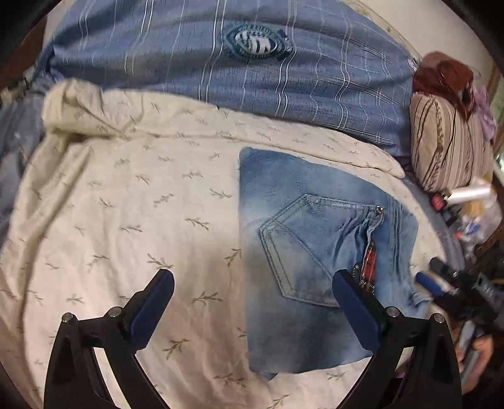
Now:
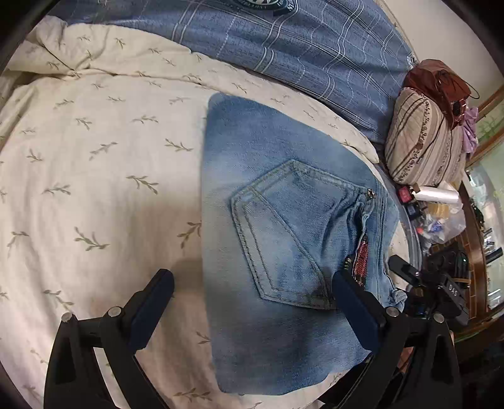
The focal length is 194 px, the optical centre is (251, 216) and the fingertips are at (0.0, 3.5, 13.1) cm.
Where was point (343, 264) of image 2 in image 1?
[351, 270]
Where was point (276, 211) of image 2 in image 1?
[294, 234]
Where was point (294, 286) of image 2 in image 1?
[310, 288]
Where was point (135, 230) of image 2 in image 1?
[194, 255]
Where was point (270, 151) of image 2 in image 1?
[287, 191]
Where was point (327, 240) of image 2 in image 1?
[338, 253]
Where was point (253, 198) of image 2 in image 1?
[276, 227]
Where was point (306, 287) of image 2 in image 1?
[320, 288]
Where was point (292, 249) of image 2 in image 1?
[308, 261]
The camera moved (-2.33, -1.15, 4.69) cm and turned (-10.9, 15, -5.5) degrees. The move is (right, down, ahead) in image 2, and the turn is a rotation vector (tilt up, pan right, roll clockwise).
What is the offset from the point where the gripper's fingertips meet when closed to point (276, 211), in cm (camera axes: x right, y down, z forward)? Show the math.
In image 1: (294, 234)
Lens distortion: small
Corrected for the turn = (294, 234) rotated by (10.9, -15, 5.5) degrees = (242, 198)
Disparity in x = 242 - 276 = -34 px
Pixels from centre = 242 - 251 = -9 px
Depth = (focal length * move right - pixels from centre * move ahead) / disparity = (194 * (-2.33) - (-9) * 4.69) / (-34) = (-452.02 - (-42.21)) / (-34) = -409.81 / (-34) = 12.1 cm
Right of the camera = (x - centre x) * depth / focal length = (276 - 251) * 12.1 / 194 = 1.6 cm
Down from the camera = (y - centre y) * depth / focal length = (211 - 216) * 12.1 / 194 = -0.3 cm
From the fingertips = (right, down, depth) - fingertips = (1.6, -0.3, 12.1) - (0.0, 3.5, 13.1) = (1.6, -3.8, -1.0) cm
Between the fingers? no
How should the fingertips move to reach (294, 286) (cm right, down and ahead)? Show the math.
In image 1: (310, 288)
Lens distortion: small
Corrected for the turn = (310, 288) rotated by (10.9, -15, 5.5) degrees = (251, 249)
Disparity in x = 251 - 294 = -43 px
Pixels from centre = 251 - 251 = 0 px
Depth = (focal length * move right - pixels from centre * move ahead) / disparity = (194 * (-2.33) - 0 * 4.69) / (-43) = (-452.02 - 0) / (-43) = -452.02 / (-43) = 10.5 cm
Right of the camera ~ 2.5 cm
Down from the camera ~ 4.1 cm
From the fingertips = (right, down, depth) - fingertips = (2.5, 4.1, 10.5) - (0.0, 3.5, 13.1) = (2.5, 0.6, -2.6) cm
Between the fingers? maybe
